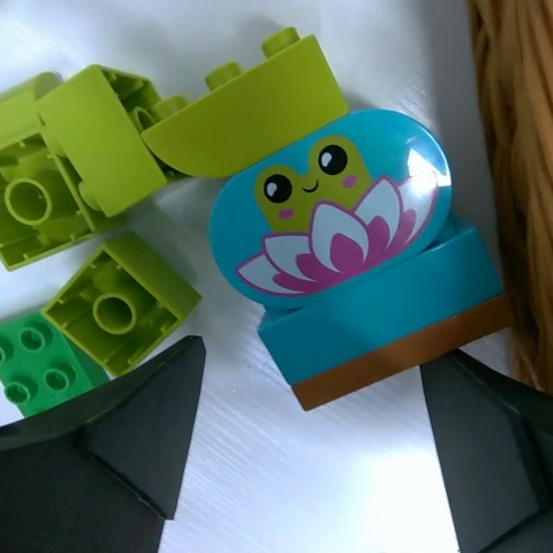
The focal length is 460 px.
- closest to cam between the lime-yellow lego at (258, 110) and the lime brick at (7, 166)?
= lime-yellow lego
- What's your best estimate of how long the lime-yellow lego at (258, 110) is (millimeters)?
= 45
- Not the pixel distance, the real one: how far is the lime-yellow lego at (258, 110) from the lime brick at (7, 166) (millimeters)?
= 78
